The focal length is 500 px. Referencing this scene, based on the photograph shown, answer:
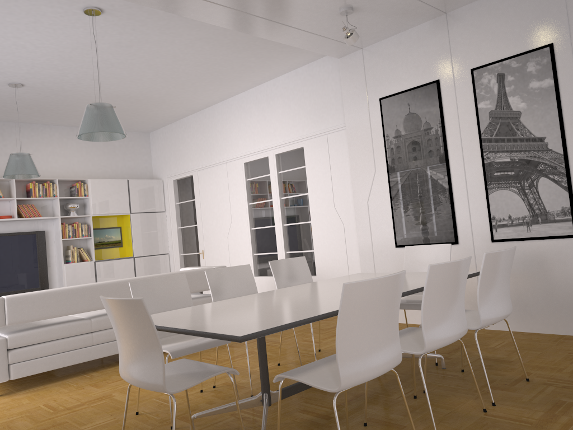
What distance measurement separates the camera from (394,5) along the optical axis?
16.3 ft

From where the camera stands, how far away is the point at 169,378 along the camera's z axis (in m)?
2.62

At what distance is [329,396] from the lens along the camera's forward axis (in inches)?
137

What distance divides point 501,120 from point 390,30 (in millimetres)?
1637

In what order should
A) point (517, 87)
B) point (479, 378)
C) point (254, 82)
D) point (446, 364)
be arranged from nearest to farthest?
point (479, 378), point (446, 364), point (517, 87), point (254, 82)

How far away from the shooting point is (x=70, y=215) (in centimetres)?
866

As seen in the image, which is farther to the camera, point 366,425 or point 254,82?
point 254,82

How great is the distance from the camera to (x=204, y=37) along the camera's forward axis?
571 centimetres

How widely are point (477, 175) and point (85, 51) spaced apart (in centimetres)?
459

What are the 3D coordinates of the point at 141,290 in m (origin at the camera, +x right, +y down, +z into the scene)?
(-1.07, 0.63, 3.64)

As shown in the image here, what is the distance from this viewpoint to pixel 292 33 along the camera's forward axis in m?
5.42

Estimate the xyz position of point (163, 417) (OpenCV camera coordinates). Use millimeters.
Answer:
(-833, 1447, 3367)

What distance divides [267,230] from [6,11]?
175 inches

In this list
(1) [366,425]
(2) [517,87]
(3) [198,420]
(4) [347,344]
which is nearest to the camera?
(4) [347,344]

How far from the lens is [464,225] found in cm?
519

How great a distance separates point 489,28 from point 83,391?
5078mm

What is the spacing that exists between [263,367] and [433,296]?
1.12 m

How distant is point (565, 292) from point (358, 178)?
258cm

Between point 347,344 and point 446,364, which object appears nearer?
point 347,344

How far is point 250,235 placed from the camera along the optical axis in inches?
314

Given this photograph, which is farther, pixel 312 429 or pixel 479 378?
pixel 479 378

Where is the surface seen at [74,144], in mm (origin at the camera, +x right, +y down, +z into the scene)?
(-3899, -1102, 9134)

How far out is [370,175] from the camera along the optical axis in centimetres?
604
